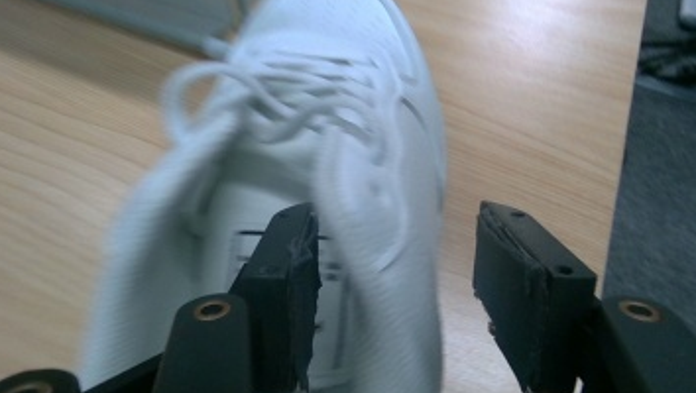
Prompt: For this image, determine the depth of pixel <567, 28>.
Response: 273 millimeters, roughly.

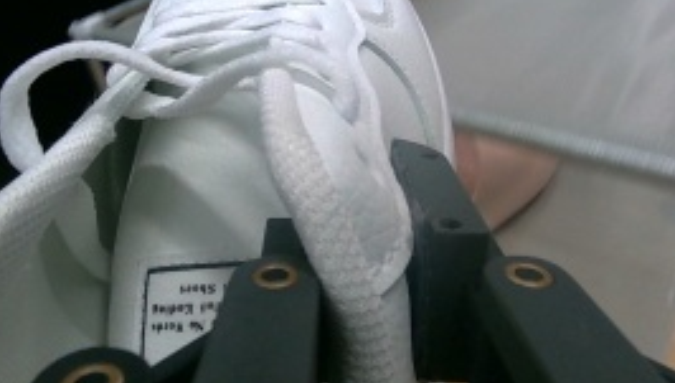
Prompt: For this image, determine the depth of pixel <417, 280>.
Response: 80 millimeters, roughly.

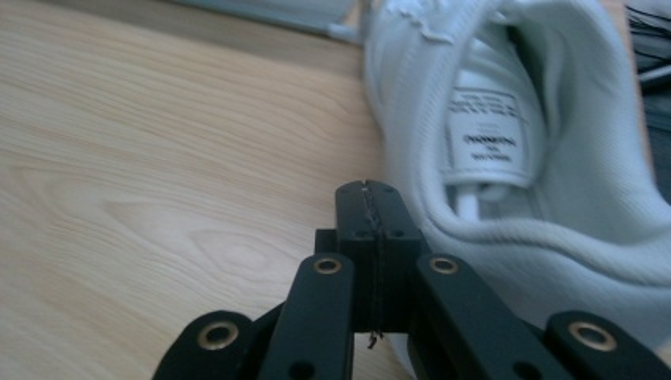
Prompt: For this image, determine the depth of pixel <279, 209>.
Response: 194 millimeters, roughly.

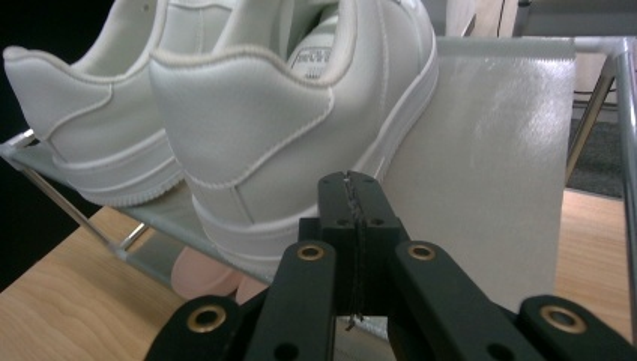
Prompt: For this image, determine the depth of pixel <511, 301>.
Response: 114 millimeters, roughly.

